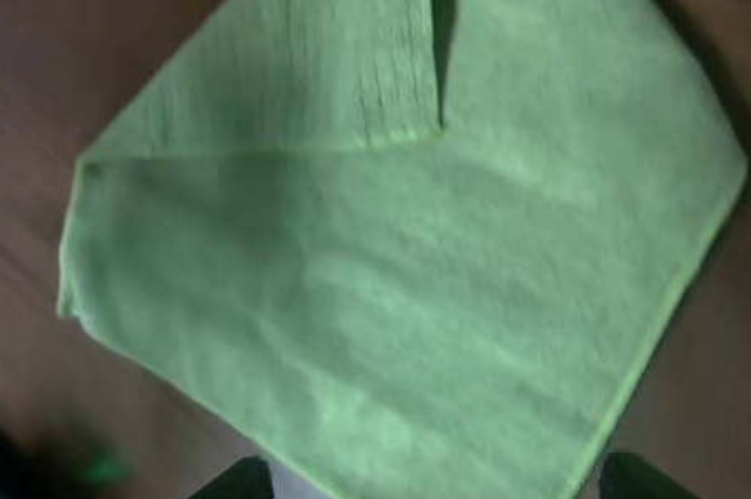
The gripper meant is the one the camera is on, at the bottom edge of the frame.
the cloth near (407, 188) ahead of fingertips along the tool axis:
6.4 in
